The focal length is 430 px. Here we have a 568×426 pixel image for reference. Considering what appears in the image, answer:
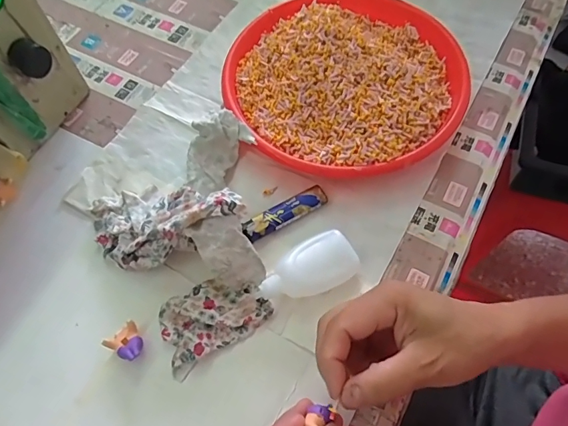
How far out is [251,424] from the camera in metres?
0.310

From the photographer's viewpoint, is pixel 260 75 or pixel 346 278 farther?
pixel 260 75

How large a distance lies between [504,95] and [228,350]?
368mm

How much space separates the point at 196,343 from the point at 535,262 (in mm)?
1014

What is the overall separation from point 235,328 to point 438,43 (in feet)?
1.142

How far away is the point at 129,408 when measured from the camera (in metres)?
0.316

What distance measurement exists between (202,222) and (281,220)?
7.2cm

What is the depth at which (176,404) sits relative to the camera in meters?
0.317

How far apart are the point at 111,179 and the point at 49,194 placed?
0.188ft

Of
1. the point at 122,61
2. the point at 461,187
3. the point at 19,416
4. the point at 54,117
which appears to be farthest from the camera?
the point at 122,61

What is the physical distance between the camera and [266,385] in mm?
321

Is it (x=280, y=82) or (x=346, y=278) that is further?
(x=280, y=82)

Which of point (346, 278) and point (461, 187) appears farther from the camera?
point (461, 187)

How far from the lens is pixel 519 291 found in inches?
41.05

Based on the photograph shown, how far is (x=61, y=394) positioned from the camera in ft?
1.057

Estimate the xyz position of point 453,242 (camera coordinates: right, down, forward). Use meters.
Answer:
(0.147, 0.026, 0.373)

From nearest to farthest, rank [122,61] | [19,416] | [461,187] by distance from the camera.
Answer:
[19,416]
[461,187]
[122,61]

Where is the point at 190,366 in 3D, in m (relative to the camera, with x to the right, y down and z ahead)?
(-0.071, 0.117, 0.327)

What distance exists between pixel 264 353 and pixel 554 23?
0.494 meters

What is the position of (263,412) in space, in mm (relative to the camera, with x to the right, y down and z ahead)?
(-15, 145, 313)

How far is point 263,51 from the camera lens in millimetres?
451

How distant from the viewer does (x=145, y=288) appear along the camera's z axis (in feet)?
1.189

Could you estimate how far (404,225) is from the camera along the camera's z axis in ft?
1.249
